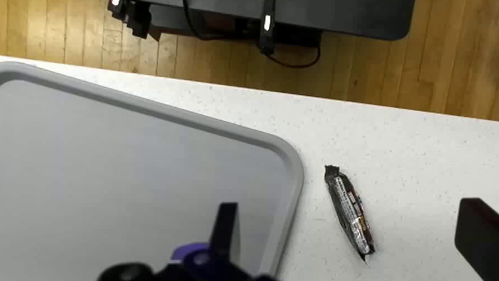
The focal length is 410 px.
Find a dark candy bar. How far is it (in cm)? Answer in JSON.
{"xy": [346, 198], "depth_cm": 52.2}
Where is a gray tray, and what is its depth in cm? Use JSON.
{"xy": [96, 172], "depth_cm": 51.5}
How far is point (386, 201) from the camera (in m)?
0.55
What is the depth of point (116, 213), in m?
0.53
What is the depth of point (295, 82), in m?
1.36
